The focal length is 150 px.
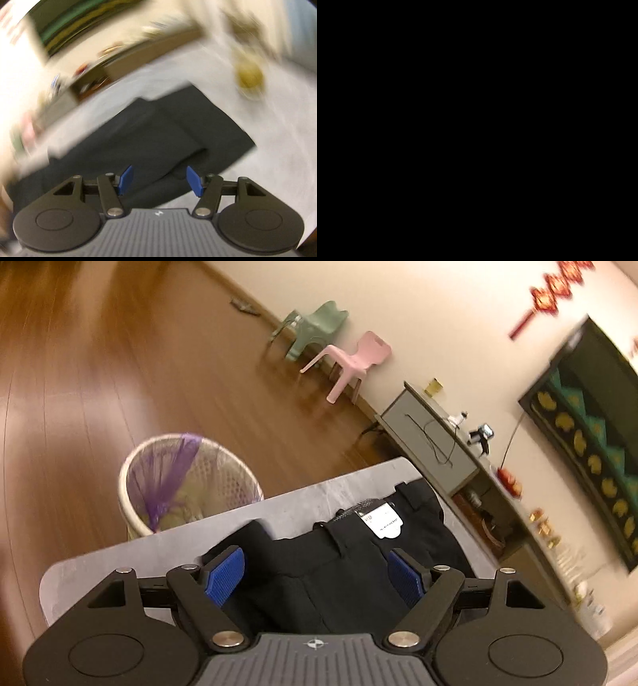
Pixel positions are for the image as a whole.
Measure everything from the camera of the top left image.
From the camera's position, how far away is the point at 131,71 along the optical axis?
1513 millimetres

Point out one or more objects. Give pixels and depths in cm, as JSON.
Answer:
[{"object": "pale table", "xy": [277, 122], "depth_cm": 21.3}]

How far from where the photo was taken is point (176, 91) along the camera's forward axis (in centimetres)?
39.9

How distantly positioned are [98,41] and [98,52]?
14.8cm

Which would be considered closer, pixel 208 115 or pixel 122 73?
pixel 208 115

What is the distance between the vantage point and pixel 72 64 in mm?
1513

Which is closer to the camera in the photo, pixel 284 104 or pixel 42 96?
pixel 284 104

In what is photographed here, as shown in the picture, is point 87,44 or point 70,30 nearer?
point 70,30

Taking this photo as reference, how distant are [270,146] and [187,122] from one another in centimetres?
17.5

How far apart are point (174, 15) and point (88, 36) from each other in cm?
113.0

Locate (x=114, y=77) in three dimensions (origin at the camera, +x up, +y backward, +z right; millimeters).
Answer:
(647, -1496, -493)

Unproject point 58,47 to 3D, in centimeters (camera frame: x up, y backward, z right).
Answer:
(106.1, -123.4, -120.9)

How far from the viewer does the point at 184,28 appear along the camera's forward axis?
52.29 inches

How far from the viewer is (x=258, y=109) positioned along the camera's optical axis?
25.0 centimetres

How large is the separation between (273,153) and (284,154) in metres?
0.021

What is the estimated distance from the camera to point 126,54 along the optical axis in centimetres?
138.5

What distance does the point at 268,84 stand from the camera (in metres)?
0.279

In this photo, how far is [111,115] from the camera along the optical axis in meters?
0.468
